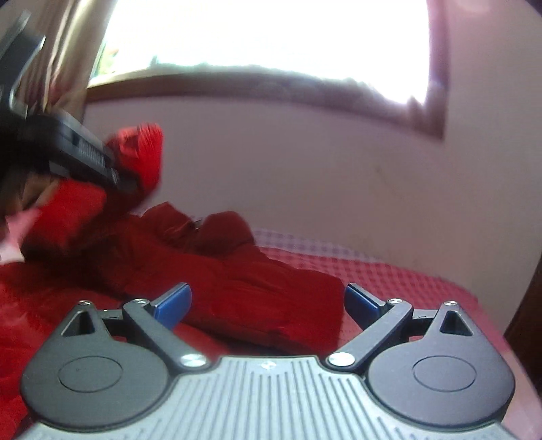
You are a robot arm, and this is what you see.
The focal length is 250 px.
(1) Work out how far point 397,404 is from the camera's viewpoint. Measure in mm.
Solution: 35 mm
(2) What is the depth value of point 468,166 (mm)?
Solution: 458 mm
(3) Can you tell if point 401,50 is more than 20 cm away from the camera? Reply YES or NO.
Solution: YES
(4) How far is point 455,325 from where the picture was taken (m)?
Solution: 0.067 m
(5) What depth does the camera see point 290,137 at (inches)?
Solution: 22.2 in
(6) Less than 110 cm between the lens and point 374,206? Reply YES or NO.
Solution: YES
